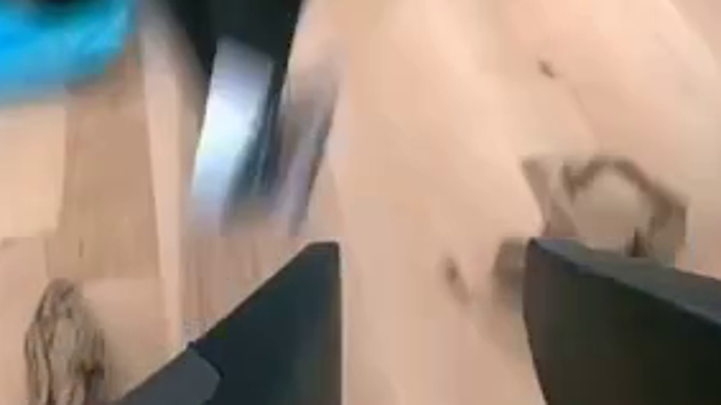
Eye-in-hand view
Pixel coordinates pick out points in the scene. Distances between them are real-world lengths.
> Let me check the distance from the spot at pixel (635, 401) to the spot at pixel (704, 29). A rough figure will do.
44 cm
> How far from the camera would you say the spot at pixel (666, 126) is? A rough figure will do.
42 cm
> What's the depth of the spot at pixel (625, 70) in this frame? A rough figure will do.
45 cm
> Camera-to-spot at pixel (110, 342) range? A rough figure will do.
36 cm
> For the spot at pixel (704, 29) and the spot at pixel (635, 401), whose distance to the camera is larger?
the spot at pixel (704, 29)
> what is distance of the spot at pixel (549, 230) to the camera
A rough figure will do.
38 cm
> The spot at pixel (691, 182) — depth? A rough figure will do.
40 cm
